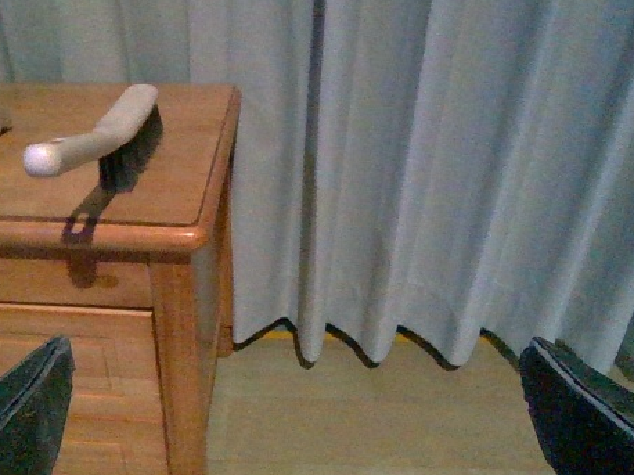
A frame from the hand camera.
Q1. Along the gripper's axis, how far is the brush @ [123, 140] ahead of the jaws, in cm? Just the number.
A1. 37.8

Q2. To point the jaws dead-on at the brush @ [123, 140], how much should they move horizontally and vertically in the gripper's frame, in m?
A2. left by 0.116 and down by 0.100

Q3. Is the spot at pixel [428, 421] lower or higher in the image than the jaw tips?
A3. lower

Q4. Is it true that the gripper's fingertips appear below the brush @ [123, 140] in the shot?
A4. yes

